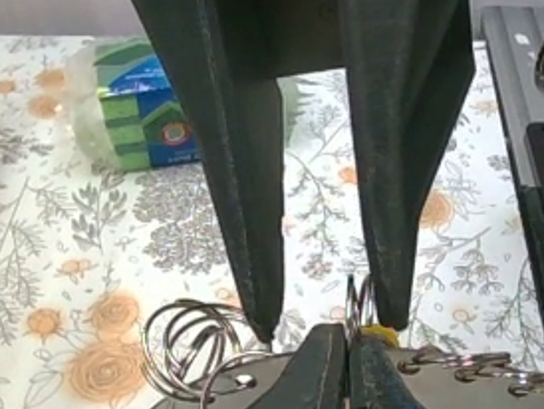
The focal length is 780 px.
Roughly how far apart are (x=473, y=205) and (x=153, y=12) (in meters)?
0.388

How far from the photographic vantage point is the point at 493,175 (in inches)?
20.67

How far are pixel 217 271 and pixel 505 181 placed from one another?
20.5 cm

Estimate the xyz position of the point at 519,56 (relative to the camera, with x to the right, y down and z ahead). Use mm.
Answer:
(208, -124, 645)

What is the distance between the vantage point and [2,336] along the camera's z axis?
0.443 metres

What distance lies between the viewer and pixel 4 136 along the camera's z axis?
0.601 m

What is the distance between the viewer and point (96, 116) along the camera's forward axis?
1.788 feet

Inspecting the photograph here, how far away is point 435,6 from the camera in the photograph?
0.546ft

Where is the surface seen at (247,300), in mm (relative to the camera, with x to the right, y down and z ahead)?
(-5, 19, 152)

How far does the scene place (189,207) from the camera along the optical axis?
0.521 m

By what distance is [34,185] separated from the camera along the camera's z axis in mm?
549

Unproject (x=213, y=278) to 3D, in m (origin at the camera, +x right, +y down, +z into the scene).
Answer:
(-0.034, 0.045, 0.468)

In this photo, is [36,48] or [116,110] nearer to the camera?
[116,110]

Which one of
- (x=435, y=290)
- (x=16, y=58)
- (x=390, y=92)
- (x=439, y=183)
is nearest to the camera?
(x=390, y=92)

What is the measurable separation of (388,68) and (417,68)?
18mm

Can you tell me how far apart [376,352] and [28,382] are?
0.332 meters

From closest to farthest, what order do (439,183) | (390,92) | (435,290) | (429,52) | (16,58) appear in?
(390,92)
(429,52)
(435,290)
(439,183)
(16,58)

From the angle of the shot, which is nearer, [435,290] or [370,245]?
[370,245]

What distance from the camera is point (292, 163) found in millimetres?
551

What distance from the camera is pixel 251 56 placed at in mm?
169

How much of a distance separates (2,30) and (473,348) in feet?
1.830

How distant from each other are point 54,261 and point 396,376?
0.404 metres

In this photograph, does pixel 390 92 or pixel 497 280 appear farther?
pixel 497 280
